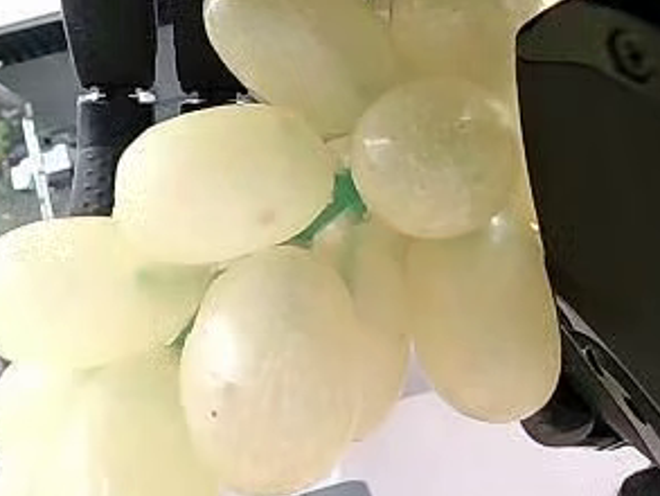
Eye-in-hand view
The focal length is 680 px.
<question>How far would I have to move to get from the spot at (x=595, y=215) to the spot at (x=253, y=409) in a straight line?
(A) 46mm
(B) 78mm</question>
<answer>A</answer>
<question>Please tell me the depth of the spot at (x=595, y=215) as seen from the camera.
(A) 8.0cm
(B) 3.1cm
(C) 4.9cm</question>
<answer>A</answer>
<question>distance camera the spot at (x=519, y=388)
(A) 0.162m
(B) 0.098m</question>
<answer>B</answer>
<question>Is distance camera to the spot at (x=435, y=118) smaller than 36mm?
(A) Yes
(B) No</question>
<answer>B</answer>
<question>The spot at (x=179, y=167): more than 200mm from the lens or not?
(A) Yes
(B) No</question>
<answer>B</answer>
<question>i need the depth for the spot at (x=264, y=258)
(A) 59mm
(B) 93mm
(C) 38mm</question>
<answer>B</answer>
